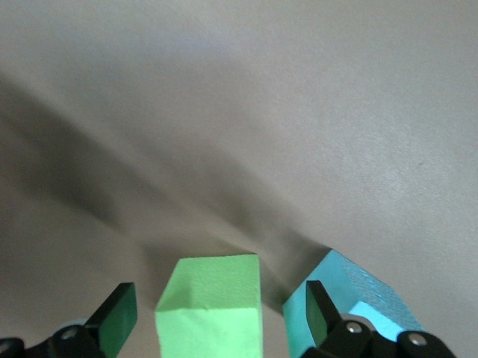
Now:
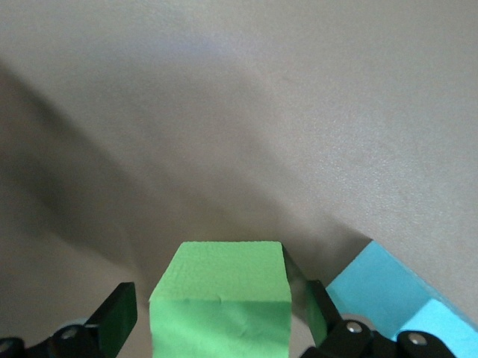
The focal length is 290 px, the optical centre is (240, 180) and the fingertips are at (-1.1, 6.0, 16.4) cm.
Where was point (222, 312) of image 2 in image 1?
[208, 318]
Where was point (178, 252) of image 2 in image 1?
[176, 268]
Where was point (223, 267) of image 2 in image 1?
[210, 281]
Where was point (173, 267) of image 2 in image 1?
[172, 283]
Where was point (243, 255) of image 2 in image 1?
[226, 269]
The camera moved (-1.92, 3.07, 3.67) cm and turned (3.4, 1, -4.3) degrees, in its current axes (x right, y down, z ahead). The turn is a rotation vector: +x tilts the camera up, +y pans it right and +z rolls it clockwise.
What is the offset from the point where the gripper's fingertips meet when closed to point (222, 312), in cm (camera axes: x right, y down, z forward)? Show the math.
In image 1: (208, 318)
Lens distortion: small
With the camera's turn undone = (208, 318) rotated by (-3.4, -1, 4.3) degrees = (191, 337)
Shift in x = 191 - 222 = -31 px
Pixels from centre = 191 - 240 = -49 px
Depth = (focal length · move right - pixels from centre · move ahead) / shift = (290 · (-1.92) - (-49) · 3.67) / (-31) = (-556.8 - (-179.83)) / (-31) = -376.97 / (-31) = 12.2 cm
Right of the camera = (x - centre x) · depth / focal length = (222 - 240) · 12.2 / 290 = -0.8 cm
Down from the camera = (y - centre y) · depth / focal length = (312 - 180) · 12.2 / 290 = 5.6 cm
Offset = (right, down, depth) - fingertips = (-0.8, 5.6, 12.2) - (-1.1, 6.0, 16.4) = (0.3, -0.4, -4.2) cm
Would closing now pinch that exact spot? maybe
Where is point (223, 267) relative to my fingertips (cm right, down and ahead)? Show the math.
In image 1: (210, 281)
Lens distortion: small
With the camera's turn undone = (210, 281) rotated by (-3.4, -1, 4.3) degrees = (196, 298)
Shift in y = 298 - 267 = 31 px
Pixels from centre = 298 - 180 = 118 px
Depth = (focal length · move down - pixels from centre · move ahead) / shift = (290 · 3.07 - 118 · 3.67) / 31 = (890.3 - 433.06) / 31 = 457.24 / 31 = 14.7 cm
Right of the camera = (x - centre x) · depth / focal length = (223 - 240) · 14.7 / 290 = -0.9 cm
Down from the camera = (y - centre y) · depth / focal length = (267 - 180) · 14.7 / 290 = 4.4 cm
Offset = (right, down, depth) - fingertips = (-0.9, 4.4, 14.7) - (-1.1, 6.0, 16.4) = (0.2, -1.6, -1.7) cm
Would closing now pinch that exact spot? maybe
